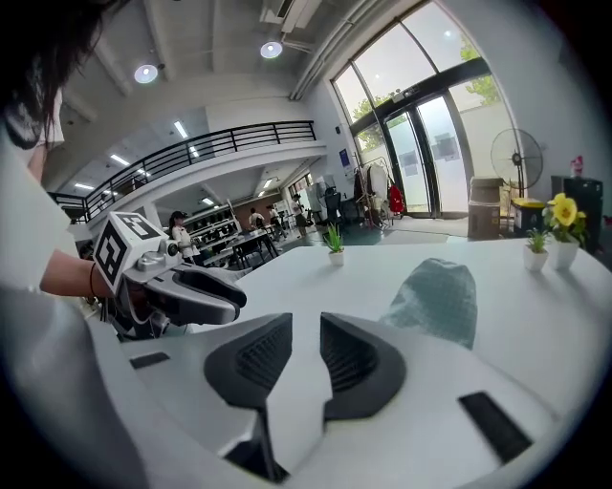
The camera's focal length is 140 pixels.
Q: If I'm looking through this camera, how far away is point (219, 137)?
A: Roughly 3.1 m
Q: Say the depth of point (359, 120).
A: Roughly 2.9 m
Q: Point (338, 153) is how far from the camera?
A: Roughly 3.7 m
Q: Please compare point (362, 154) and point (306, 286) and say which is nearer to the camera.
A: Point (306, 286)
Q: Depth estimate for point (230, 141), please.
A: Roughly 3.2 m
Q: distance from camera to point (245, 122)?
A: Roughly 3.3 m
